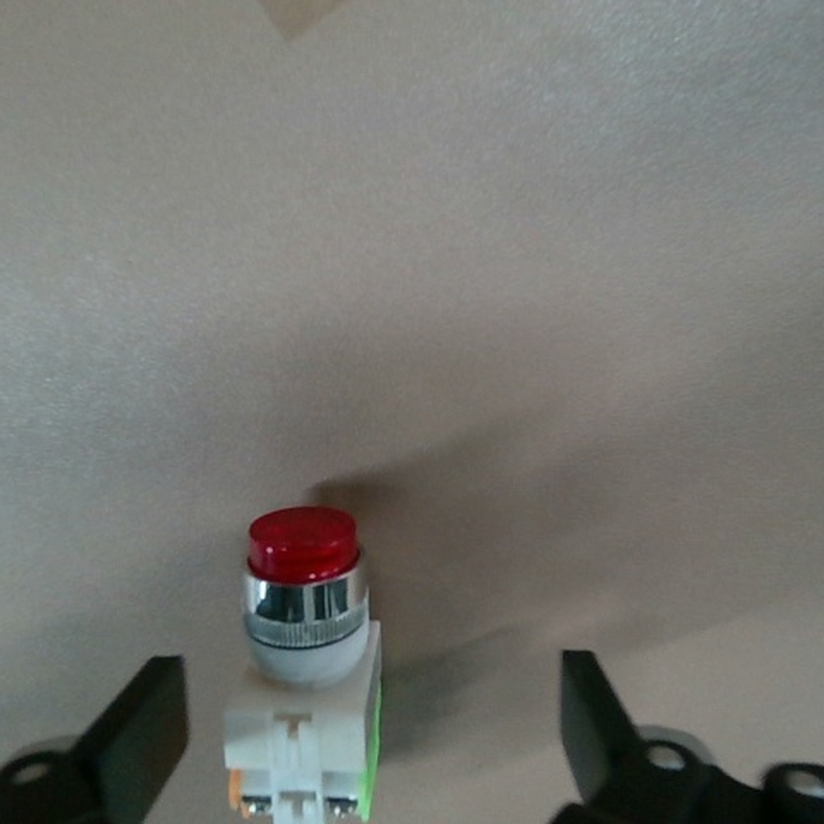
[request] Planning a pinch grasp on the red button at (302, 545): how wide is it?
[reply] 0.022 metres
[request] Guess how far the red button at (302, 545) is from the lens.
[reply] 0.138 metres
